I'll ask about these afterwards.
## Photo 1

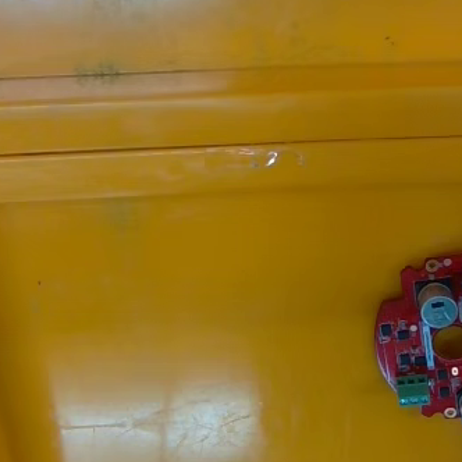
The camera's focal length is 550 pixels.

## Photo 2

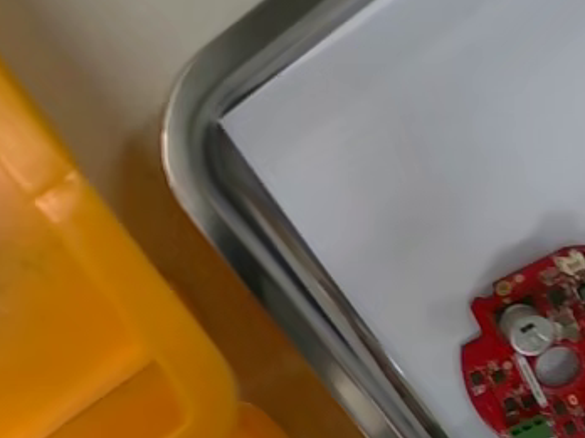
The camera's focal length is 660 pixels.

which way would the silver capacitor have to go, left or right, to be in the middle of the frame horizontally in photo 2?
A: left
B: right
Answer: A: left
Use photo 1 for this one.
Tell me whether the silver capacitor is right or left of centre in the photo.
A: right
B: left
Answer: A: right
